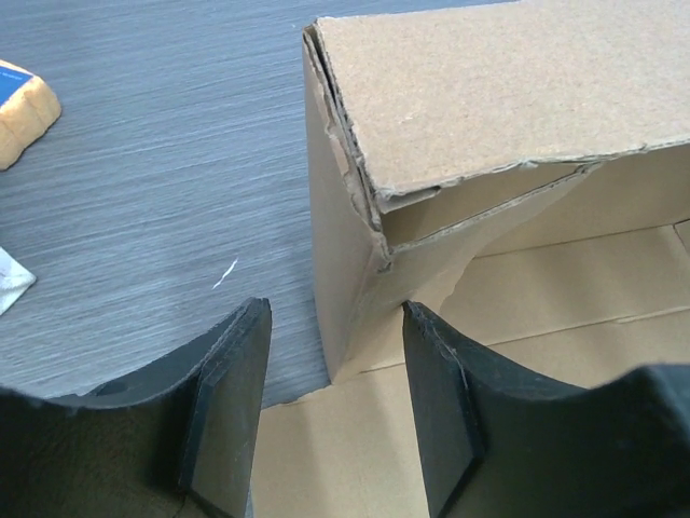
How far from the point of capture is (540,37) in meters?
0.10

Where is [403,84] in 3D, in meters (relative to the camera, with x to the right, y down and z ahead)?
(0.013, -0.039, 0.092)

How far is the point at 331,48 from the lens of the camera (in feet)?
0.32

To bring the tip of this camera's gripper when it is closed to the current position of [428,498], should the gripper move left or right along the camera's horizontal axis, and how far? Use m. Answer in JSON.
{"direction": "right", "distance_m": 0.026}

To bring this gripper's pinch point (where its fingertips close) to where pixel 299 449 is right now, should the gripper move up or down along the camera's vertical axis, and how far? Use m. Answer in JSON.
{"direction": "down", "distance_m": 0.083}

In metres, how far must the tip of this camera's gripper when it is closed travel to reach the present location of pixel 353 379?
0.11

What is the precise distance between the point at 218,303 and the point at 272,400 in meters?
0.07

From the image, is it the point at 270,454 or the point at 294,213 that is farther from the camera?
the point at 294,213

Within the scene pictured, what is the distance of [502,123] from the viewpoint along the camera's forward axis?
8.7cm

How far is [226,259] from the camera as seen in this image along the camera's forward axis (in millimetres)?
273

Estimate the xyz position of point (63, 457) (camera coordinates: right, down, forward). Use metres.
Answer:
(-0.031, 0.021, 0.046)

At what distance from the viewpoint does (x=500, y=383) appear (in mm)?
76

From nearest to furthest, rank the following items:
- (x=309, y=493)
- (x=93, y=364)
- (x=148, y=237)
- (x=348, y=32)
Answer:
(x=348, y=32)
(x=309, y=493)
(x=93, y=364)
(x=148, y=237)

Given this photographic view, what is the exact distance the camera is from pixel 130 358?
0.799 feet

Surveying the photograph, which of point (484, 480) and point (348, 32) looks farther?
point (348, 32)

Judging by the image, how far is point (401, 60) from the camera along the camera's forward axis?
0.315 ft

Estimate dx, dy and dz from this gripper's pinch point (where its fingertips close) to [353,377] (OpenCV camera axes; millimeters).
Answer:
(7, 48, 95)

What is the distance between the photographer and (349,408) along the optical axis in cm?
23.8

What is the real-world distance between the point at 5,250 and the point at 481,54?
30.4 centimetres

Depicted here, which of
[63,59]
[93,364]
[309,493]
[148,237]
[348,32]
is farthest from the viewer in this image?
[63,59]

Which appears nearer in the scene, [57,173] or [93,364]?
[93,364]

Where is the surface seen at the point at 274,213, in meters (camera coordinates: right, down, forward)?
(-0.049, -0.033, 0.290)

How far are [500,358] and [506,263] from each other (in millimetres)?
201

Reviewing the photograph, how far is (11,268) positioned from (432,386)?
27.5 centimetres

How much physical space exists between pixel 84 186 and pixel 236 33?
18.4 centimetres

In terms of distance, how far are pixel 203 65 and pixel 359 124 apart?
0.32 m

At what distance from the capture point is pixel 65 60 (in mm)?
340
